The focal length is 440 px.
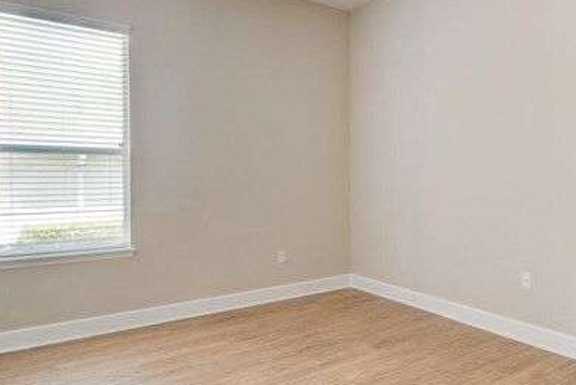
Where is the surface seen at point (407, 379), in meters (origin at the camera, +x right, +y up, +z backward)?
(0.71, -1.10, -2.52)

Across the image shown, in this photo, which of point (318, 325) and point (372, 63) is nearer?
point (318, 325)

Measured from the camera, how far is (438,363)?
2.71 m

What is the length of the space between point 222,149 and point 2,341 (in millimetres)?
2079

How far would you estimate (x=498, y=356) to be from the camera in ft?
9.09

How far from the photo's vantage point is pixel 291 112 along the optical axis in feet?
14.3

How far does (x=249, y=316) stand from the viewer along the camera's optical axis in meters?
3.83

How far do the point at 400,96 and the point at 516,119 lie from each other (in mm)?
1258

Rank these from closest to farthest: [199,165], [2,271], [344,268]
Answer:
[2,271], [199,165], [344,268]

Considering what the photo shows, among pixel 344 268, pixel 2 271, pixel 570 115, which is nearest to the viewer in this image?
pixel 570 115

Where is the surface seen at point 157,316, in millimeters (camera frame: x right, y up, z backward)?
(-1032, -1008, -3744)

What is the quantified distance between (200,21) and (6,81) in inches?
58.9

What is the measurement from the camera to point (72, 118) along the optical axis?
3.42 m

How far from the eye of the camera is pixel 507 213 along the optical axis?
312 centimetres

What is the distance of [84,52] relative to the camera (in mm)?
3447

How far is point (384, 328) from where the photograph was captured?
3.40 meters

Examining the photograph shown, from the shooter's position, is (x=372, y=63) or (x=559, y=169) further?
(x=372, y=63)

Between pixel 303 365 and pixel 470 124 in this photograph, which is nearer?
pixel 303 365

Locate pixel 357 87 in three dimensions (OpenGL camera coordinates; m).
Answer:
(0.76, 1.12, -4.60)

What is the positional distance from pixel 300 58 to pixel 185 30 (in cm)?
114

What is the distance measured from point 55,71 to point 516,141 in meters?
3.36

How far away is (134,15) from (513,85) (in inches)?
116

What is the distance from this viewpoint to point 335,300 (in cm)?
423
